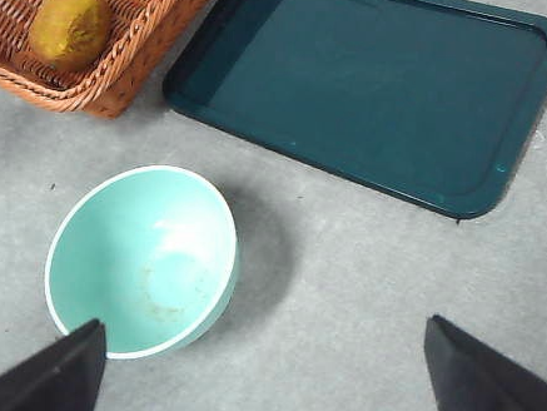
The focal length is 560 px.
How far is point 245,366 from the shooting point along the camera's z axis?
0.347 meters

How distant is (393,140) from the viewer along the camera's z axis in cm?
38.7

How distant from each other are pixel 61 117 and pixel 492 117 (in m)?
0.336

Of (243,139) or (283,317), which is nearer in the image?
(283,317)

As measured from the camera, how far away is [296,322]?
1.152ft

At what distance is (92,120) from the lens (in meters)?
0.462

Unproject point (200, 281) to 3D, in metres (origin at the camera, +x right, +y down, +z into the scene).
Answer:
(-0.049, 0.051, 0.380)

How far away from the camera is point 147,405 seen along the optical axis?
351mm

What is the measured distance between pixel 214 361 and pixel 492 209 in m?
0.197

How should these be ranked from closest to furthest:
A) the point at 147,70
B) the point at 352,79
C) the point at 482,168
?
the point at 482,168 < the point at 352,79 < the point at 147,70

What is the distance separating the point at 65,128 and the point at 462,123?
31.0 centimetres

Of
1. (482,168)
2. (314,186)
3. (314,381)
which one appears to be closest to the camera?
(314,381)

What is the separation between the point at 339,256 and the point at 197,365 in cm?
11.3

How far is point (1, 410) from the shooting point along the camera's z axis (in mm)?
83

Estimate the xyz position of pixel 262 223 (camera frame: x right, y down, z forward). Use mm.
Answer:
(-8, 13, 387)

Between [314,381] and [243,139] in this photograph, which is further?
[243,139]

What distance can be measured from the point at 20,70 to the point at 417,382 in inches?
16.02

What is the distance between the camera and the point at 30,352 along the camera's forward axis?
385 mm

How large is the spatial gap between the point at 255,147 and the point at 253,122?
0.020 metres

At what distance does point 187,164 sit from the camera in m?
0.423

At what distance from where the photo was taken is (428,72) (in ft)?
1.327

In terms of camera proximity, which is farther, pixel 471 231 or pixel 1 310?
pixel 1 310

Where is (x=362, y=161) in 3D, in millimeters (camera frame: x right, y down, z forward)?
(61, -30, 385)
